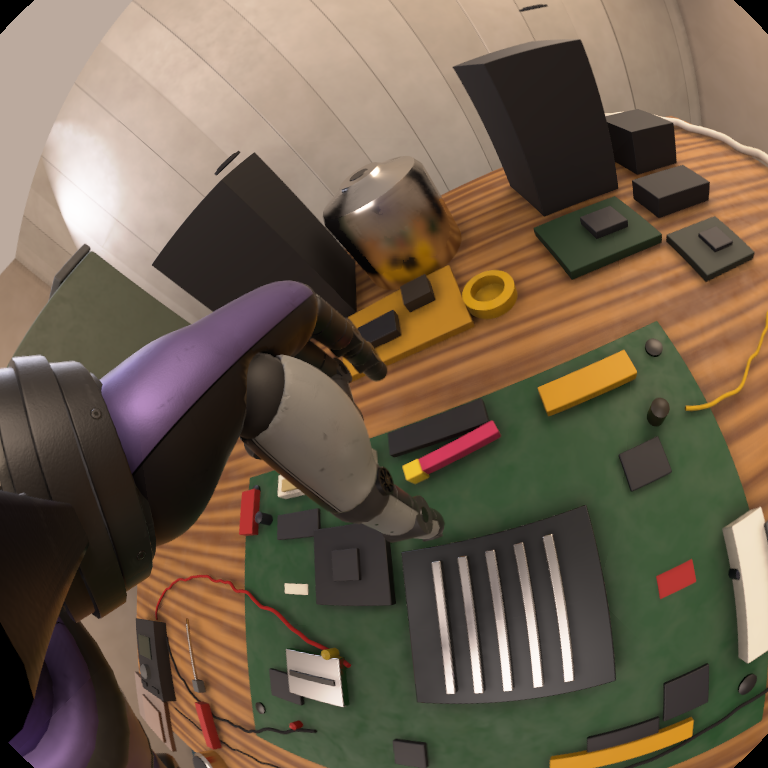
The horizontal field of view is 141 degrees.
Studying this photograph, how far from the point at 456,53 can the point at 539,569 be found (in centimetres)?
198.4

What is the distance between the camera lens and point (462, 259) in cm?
63.7

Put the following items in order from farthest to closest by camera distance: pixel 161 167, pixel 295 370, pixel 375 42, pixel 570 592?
pixel 161 167
pixel 375 42
pixel 570 592
pixel 295 370

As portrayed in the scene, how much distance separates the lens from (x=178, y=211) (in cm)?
147.7

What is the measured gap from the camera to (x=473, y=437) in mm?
404

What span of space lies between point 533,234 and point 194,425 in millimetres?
688

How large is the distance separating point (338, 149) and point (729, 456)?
1.91 meters

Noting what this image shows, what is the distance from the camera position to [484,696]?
0.22 m

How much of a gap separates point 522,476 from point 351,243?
1.779 feet

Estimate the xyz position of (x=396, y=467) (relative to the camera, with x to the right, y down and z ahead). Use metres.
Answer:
(0.019, 0.129, 0.473)

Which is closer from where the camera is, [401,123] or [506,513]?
[506,513]

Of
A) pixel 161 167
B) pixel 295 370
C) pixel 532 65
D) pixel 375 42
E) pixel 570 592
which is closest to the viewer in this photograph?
pixel 295 370

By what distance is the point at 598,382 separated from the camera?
1.118 feet

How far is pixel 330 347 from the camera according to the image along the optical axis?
0.27 m

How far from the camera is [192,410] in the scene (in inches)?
3.37

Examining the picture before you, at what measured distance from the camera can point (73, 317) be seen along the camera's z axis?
2.066 ft

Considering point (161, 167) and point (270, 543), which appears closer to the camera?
point (270, 543)

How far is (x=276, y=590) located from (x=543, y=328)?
0.66 m

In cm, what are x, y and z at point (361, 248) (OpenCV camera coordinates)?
(-4.7, -28.4, 61.4)

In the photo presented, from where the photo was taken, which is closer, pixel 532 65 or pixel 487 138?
pixel 532 65

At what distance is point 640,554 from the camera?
232 millimetres

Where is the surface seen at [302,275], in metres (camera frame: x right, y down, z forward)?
(-0.178, -0.237, 0.641)

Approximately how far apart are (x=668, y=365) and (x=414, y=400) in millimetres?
410
